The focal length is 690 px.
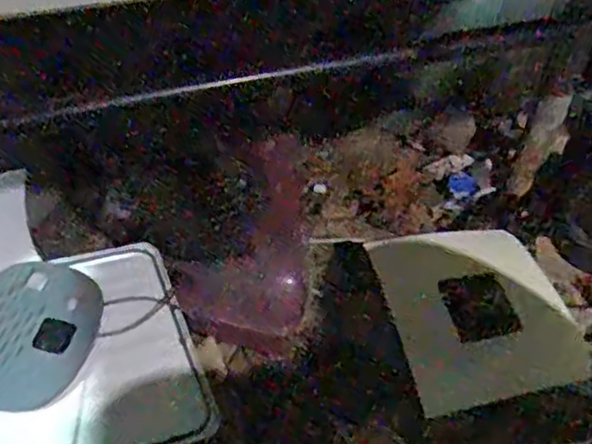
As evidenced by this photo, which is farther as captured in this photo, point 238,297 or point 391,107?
point 391,107

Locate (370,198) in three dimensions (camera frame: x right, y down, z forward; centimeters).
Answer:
(12.1, -3.9, 112.5)

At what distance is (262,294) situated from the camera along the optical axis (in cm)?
90.5

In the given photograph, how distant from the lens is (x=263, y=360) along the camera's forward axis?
2.914ft

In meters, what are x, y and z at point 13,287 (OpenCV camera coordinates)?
(-0.335, 0.078, 0.797)

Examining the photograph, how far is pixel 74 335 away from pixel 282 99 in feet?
1.525

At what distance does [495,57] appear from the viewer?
1.089 metres

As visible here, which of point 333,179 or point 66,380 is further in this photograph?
point 333,179

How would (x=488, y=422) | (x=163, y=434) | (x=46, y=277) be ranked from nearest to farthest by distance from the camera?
(x=163, y=434) < (x=46, y=277) < (x=488, y=422)

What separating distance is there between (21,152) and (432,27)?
633mm

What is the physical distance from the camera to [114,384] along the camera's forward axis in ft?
2.431

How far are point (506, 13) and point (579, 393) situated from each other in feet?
1.862

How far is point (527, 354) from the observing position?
92.0 cm

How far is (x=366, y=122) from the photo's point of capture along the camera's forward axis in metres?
1.105

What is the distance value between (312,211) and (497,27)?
0.403 m

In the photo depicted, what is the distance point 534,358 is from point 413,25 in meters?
0.517

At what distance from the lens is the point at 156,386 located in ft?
2.405

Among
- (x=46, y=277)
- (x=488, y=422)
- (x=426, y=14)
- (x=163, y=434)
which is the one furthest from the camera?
(x=426, y=14)

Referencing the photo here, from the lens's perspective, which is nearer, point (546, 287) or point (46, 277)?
point (46, 277)

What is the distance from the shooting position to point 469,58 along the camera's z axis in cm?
108.9

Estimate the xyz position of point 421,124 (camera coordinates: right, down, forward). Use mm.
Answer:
(201, -157, 1117)

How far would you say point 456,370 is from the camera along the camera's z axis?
92.4 centimetres

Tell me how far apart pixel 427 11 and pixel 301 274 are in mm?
451
